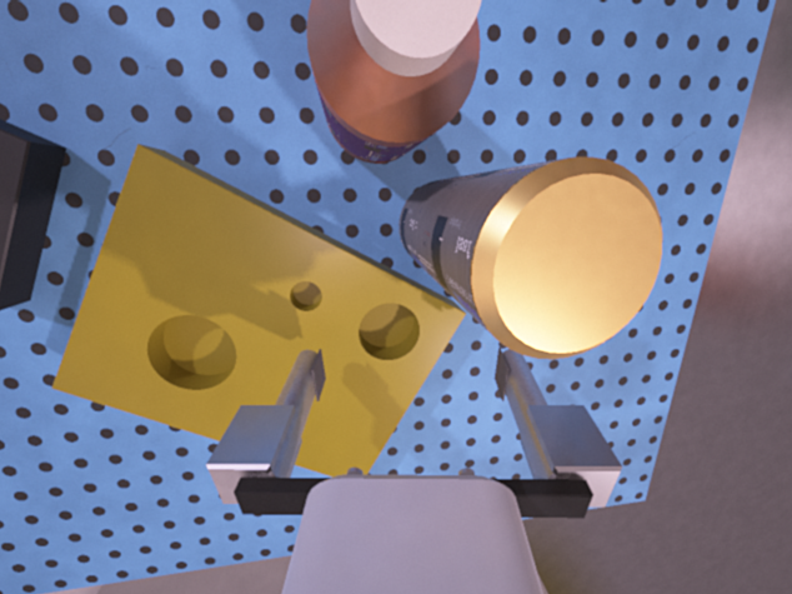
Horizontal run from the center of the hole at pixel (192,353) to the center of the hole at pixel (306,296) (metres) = 0.071 m
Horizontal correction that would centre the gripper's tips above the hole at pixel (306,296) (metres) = 0.061 m
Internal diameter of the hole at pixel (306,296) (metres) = 0.017 m
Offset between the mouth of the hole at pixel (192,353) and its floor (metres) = 0.017 m
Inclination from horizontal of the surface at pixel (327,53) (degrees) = 57°
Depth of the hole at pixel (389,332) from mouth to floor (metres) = 0.019 m
